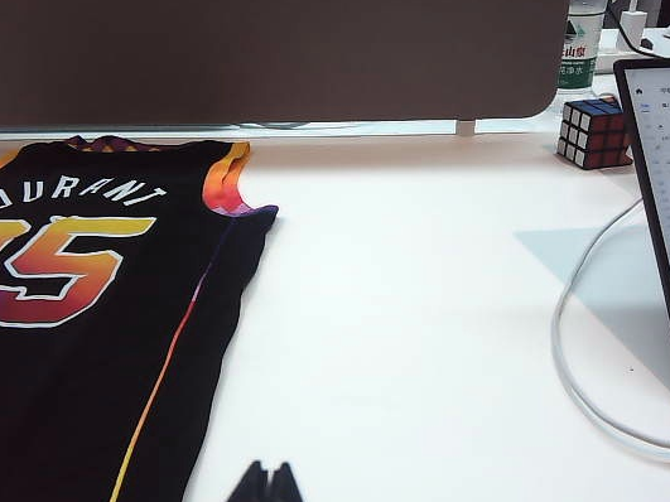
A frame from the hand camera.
**please estimate depth for the point at (x=348, y=15)**
~65.1cm

**Give the depth of the point at (x=215, y=275) relative to the camera.**
~44.8cm

**From the camera's point of view, is the point at (x=583, y=165) or the point at (x=275, y=232) farther away?**
the point at (x=583, y=165)

